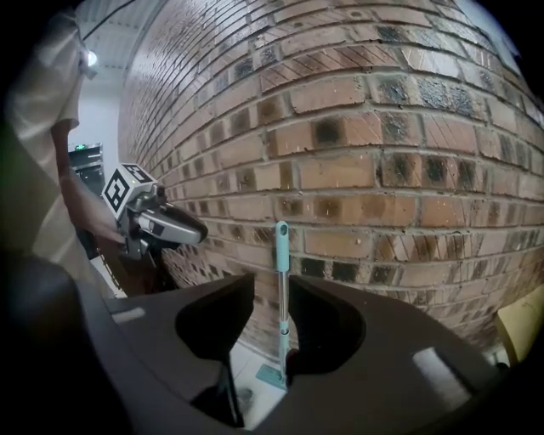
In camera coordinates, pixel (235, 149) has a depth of 10 in.
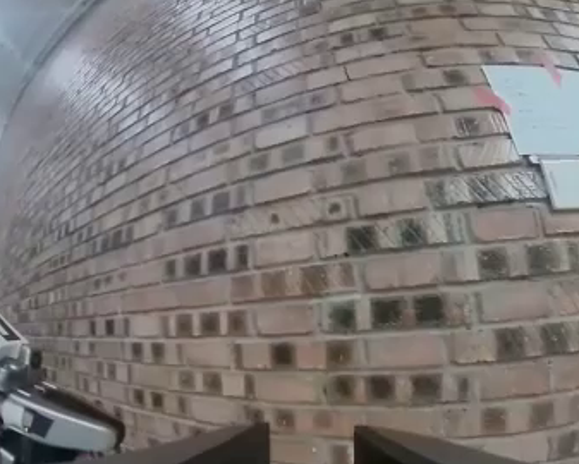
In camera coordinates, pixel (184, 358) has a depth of 19 in.
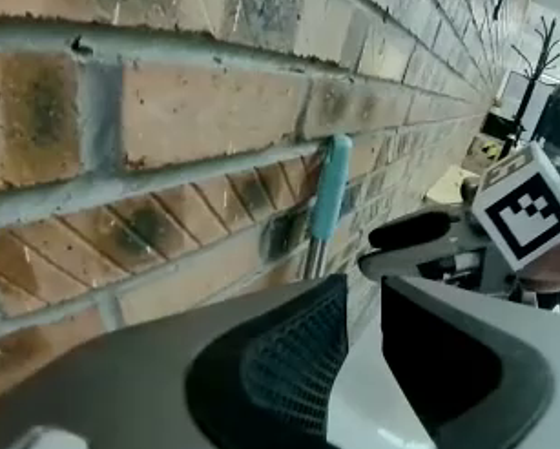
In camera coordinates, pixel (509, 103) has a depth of 84 in.
